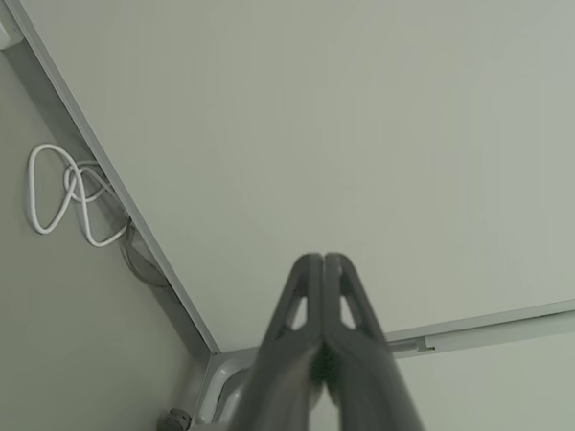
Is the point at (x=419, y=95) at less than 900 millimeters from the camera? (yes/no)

yes

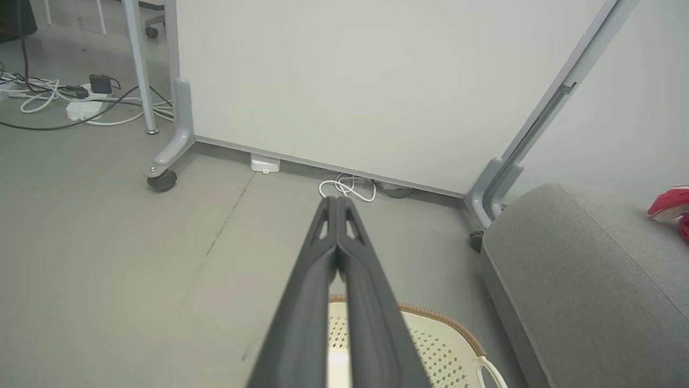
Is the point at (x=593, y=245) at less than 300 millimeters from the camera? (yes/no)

no

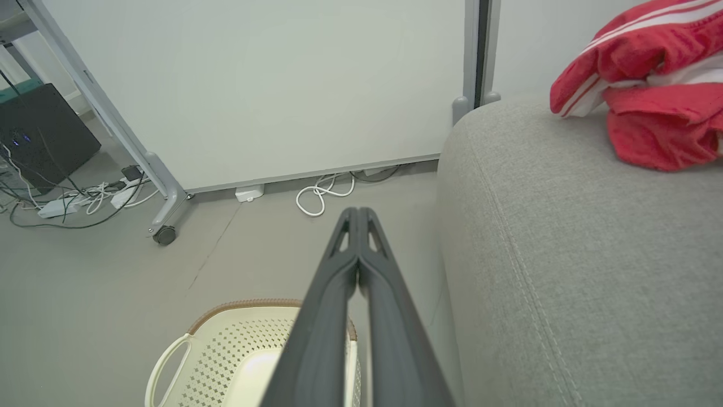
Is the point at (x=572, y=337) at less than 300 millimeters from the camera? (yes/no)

yes

